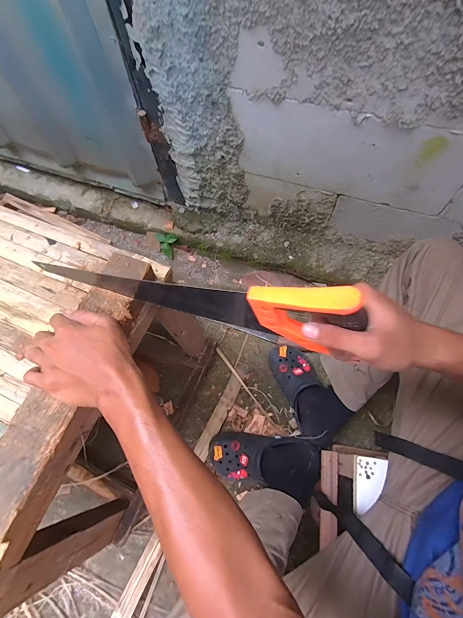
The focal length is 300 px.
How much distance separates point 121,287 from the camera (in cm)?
40.4

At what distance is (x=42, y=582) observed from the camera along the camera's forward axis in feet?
1.367

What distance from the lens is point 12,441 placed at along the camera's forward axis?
33.4cm

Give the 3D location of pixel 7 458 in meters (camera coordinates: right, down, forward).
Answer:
(-0.234, 0.156, 0.328)

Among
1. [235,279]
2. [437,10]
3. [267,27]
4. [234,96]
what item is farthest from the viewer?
[235,279]

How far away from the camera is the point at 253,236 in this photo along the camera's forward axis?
3.037ft

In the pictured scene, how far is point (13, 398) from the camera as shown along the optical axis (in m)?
0.403

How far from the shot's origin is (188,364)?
0.790m

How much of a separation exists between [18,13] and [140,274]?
613 mm

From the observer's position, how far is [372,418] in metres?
0.740

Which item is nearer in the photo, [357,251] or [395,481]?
[395,481]

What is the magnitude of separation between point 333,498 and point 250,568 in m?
0.426

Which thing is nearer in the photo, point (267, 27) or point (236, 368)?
point (267, 27)

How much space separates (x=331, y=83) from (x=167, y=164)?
1.511 ft

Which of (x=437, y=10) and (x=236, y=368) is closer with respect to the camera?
(x=437, y=10)

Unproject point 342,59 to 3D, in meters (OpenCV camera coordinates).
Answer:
(0.179, -0.403, 0.481)

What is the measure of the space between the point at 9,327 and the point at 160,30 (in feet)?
1.824

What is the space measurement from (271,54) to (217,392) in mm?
732

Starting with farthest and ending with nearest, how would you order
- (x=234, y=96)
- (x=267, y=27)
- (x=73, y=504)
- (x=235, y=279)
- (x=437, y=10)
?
(x=235, y=279), (x=73, y=504), (x=234, y=96), (x=267, y=27), (x=437, y=10)

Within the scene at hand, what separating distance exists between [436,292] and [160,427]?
0.474 metres

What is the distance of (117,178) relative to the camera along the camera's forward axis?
939 mm

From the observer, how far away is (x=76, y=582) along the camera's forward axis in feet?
2.192

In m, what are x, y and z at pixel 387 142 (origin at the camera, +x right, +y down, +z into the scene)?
(0.301, -0.319, 0.572)
